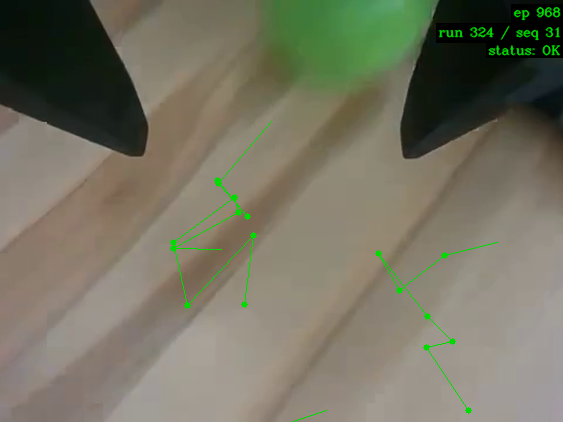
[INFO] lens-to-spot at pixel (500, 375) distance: 16.6 cm
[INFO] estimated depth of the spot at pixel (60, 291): 17.5 cm
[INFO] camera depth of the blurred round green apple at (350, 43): 17.2 cm
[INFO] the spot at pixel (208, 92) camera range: 19.5 cm
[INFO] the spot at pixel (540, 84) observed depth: 6.1 cm
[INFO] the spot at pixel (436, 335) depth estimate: 17.0 cm
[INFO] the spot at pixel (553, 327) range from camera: 17.0 cm
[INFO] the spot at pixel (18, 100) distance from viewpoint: 7.4 cm
